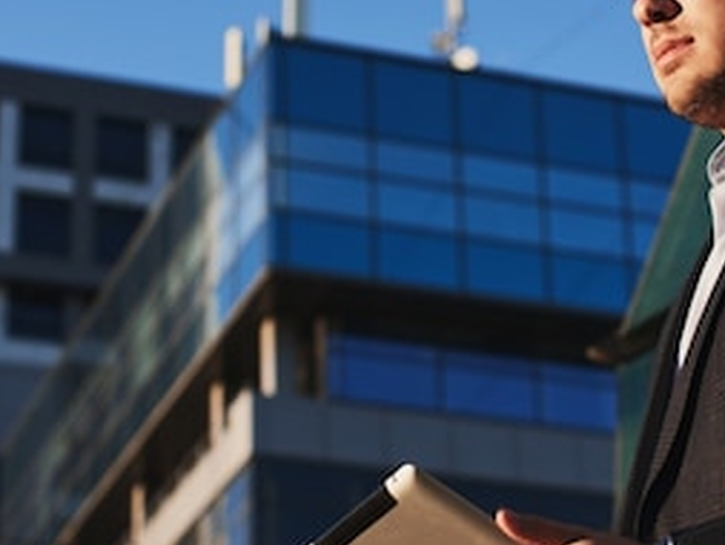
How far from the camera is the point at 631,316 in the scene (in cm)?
1066

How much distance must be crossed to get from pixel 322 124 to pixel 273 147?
94cm

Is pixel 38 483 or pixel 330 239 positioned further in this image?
pixel 38 483

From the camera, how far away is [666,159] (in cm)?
4430

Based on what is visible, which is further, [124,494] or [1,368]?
[1,368]

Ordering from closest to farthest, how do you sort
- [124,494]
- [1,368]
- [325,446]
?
[325,446] → [124,494] → [1,368]

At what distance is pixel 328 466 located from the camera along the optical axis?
41.3 m

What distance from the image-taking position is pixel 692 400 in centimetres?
256

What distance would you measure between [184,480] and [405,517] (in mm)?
42611

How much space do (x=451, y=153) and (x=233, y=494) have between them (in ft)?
22.2

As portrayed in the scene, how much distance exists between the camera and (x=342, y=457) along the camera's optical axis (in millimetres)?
41548

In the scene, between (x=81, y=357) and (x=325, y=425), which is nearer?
(x=325, y=425)

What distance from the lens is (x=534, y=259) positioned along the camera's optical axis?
142ft

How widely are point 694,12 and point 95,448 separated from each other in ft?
160

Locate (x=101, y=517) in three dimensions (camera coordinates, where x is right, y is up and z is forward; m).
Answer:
(-5.21, -4.89, 50.44)

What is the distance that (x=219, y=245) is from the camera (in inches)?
1721

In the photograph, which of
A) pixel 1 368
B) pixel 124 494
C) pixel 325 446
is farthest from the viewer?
pixel 1 368

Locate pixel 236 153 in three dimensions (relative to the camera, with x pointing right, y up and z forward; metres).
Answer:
(-2.13, 2.00, 42.79)

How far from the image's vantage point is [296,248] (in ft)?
135

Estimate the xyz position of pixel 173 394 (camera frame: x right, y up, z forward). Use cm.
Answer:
(-338, -218, 4520)

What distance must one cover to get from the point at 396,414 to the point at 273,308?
2.79m

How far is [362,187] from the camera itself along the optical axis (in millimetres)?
42007

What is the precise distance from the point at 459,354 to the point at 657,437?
4065cm
